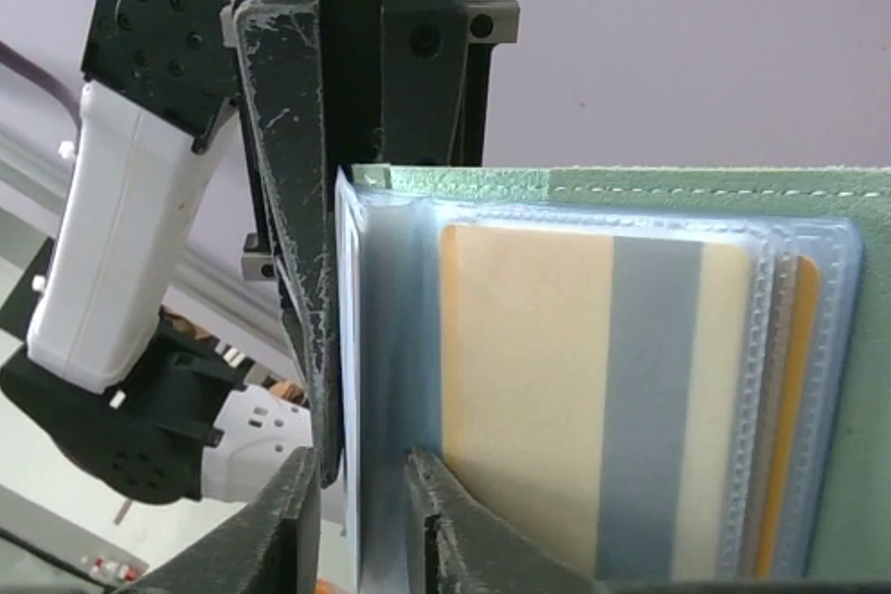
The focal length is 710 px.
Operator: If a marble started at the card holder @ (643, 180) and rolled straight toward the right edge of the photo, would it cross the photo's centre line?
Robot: no
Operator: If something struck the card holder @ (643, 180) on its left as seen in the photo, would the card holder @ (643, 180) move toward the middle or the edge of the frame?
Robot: the edge
